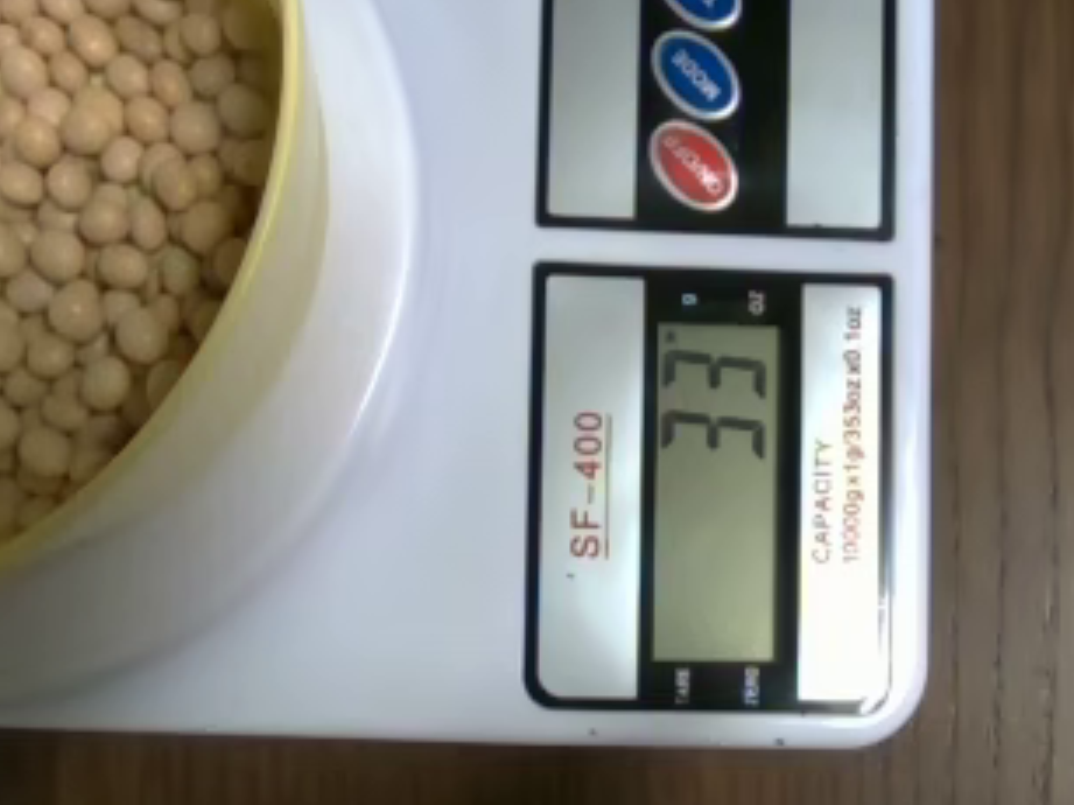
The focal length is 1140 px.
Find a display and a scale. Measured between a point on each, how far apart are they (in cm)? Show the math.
Display: at (715, 547), depth: about 17.4 cm
Scale: at (575, 463), depth: about 17.5 cm
Difference in the image plane: about 2.5 cm
Depth difference = 17.5 - 17.4 = 0.1 cm
Straight-line distance = sqrt(difference in the image plane^2 + depth difference^2) = sqrt(2.5^2 + 0.1^2) = 2.5 cm
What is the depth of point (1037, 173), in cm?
19.3
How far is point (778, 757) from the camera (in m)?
0.19
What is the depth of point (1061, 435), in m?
0.19
